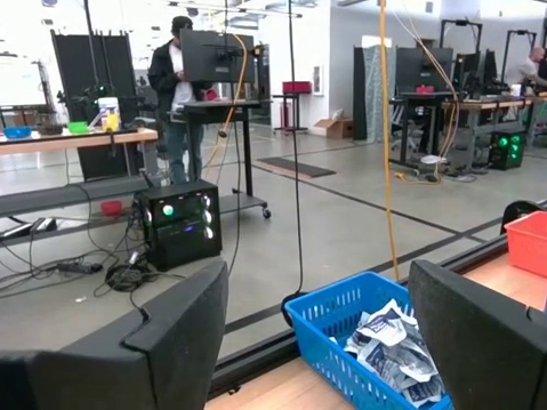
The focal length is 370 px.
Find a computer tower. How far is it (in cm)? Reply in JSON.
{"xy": [179, 206], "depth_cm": 218.2}
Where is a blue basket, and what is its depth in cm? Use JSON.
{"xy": [327, 311], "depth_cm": 35.2}
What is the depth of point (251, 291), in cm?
185.9
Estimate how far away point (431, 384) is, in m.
0.30
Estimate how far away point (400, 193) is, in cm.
319.9
